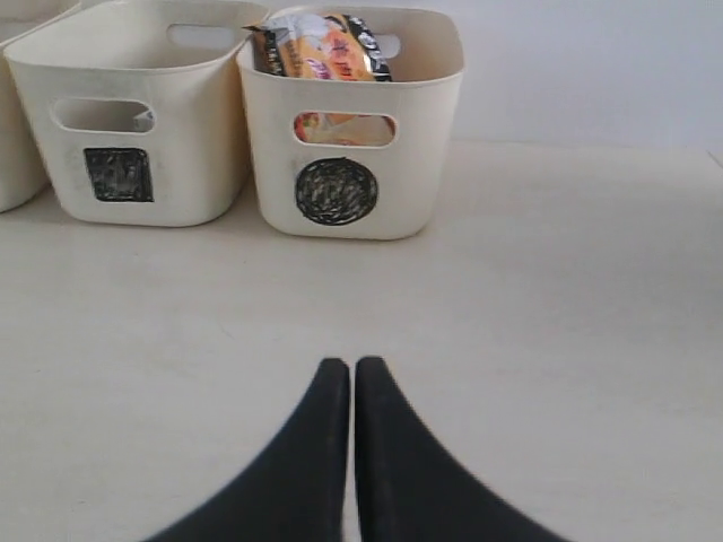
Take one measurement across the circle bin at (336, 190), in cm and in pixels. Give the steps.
Actual size ~ 16.0 cm
Edge pixels: (248, 119), (450, 126)
Size in pixels = sqrt((450 - 248)**2 + (126 - 119)**2) = 202 px
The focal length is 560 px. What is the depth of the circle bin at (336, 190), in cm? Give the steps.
Depth = focal length * actual size / size in pixels = 560 * 16.0 / 202 = 44.4 cm
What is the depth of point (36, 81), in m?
0.421
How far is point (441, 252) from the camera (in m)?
0.478
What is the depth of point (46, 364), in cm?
36.6
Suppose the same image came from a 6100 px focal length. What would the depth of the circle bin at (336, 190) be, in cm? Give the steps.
Depth = focal length * actual size / size in pixels = 6100 * 16.0 / 202 = 483.2 cm
